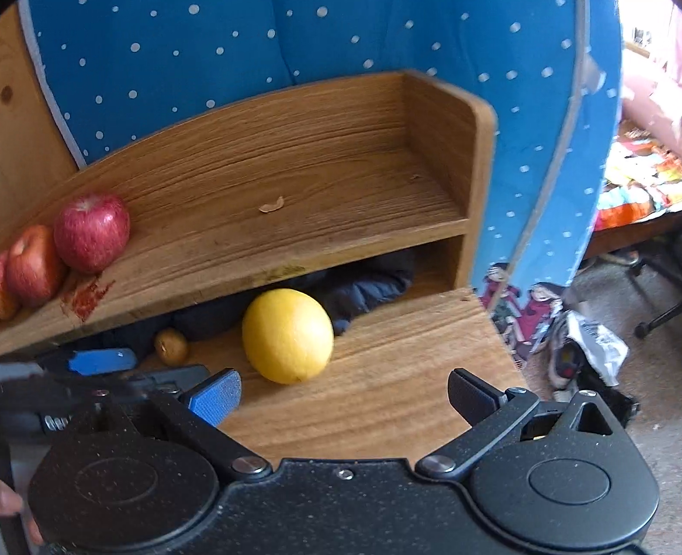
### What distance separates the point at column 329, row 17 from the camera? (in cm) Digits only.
18.1

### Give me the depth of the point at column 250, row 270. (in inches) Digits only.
7.4

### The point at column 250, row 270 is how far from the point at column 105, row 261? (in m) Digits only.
0.131

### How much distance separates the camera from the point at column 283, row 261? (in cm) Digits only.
18.8

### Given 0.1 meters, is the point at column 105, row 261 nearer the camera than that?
No.

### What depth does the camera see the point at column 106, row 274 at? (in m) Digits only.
0.208

